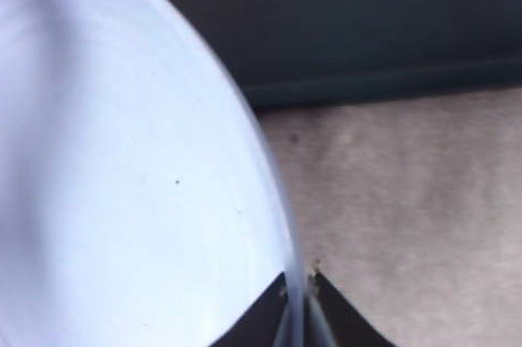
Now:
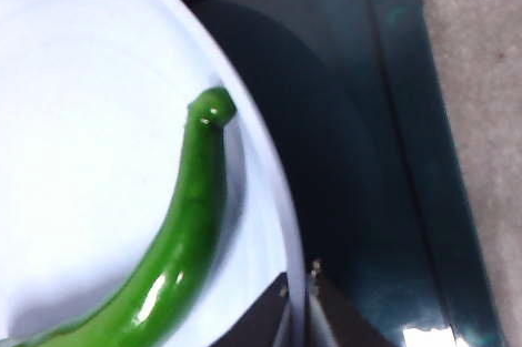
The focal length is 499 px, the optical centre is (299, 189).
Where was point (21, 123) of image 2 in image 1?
out of view
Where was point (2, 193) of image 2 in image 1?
out of view
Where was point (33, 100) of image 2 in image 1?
out of view
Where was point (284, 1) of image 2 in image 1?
out of view
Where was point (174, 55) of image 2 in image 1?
out of view
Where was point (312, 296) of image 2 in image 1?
on the gripper
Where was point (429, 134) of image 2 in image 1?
out of view
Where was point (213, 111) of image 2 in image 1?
out of view
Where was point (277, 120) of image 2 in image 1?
out of view
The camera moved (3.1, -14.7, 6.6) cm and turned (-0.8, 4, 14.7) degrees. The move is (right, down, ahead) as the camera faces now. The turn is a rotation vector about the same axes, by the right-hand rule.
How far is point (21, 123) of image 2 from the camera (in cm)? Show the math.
Match in image 1: out of view, so can't triangulate
Depth by eye ≈ 17.5 cm
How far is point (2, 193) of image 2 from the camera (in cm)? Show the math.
Match in image 1: out of view, so can't triangulate
Depth by eye ≈ 18.4 cm
